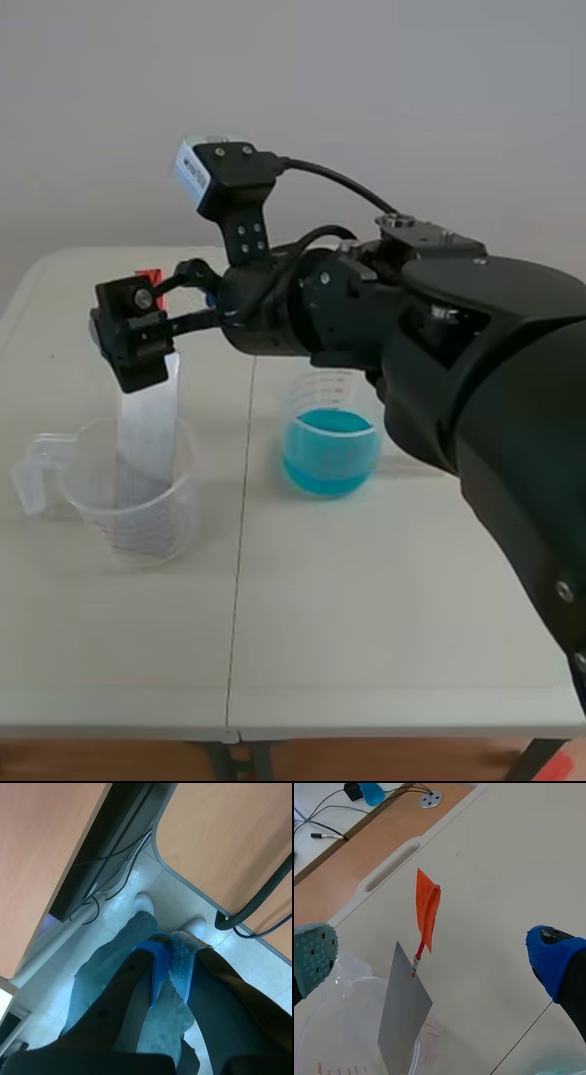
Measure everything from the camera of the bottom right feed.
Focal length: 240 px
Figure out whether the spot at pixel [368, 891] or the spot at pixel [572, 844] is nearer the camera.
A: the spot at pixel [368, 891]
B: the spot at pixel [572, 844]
B

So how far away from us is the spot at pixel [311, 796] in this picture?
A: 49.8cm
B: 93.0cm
B

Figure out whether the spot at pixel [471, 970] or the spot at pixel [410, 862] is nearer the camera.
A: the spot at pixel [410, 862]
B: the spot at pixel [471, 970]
B

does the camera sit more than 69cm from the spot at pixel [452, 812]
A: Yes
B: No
B

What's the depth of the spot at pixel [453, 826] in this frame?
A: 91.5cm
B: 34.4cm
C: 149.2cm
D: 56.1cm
B

